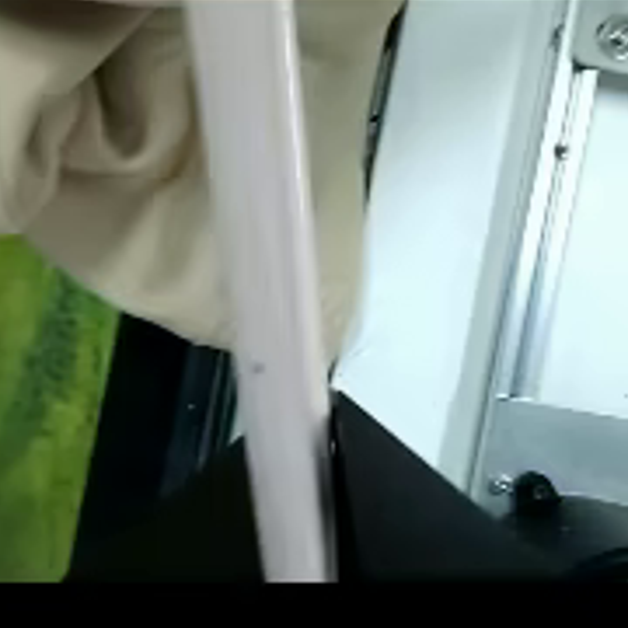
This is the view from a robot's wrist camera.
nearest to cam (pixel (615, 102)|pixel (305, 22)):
Pixel (305, 22).
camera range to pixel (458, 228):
40.3 centimeters.
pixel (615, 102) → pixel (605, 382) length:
13.5 centimeters.
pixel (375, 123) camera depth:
39.6 centimeters.
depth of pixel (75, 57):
31.4 centimeters.
